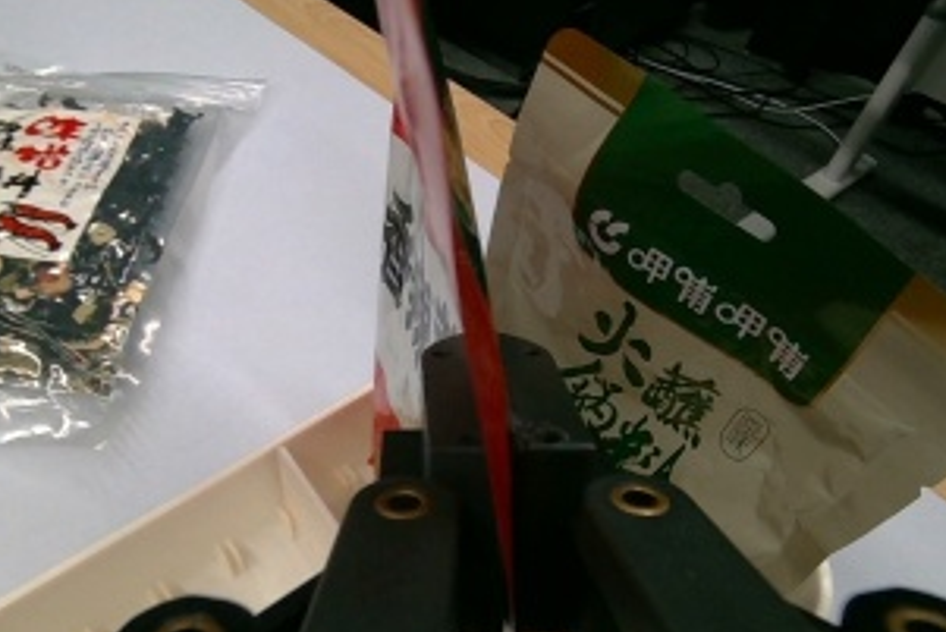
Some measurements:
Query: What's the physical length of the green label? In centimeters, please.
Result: about 7.2 cm
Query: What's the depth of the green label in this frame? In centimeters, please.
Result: about 15.3 cm
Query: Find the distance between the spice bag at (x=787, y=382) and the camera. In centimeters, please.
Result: about 15.5 cm
